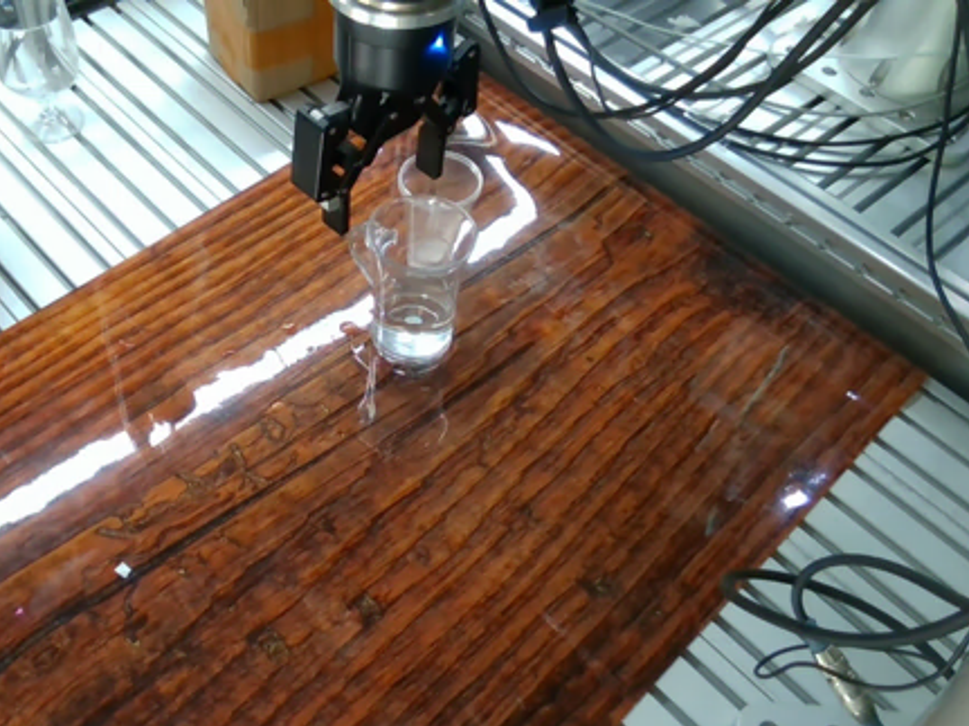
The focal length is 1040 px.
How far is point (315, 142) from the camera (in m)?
0.648
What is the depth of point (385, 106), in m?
0.663
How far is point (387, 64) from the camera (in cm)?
62.2
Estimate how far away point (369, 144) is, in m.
0.671
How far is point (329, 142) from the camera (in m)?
0.649
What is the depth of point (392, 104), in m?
0.663
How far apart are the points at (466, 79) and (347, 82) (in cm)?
10.3
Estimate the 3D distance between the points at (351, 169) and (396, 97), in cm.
5.4
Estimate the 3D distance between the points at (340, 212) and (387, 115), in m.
0.077
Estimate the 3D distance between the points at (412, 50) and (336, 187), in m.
0.107
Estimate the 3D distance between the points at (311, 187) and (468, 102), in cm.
13.8
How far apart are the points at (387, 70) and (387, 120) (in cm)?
4.3
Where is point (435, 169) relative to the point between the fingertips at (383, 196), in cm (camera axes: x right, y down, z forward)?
3.8, -2.1, 0.9
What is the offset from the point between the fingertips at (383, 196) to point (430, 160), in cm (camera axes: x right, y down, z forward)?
3.4, -2.8, 0.8
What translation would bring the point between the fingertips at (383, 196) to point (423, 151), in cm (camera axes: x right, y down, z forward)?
3.0, -3.4, 0.8
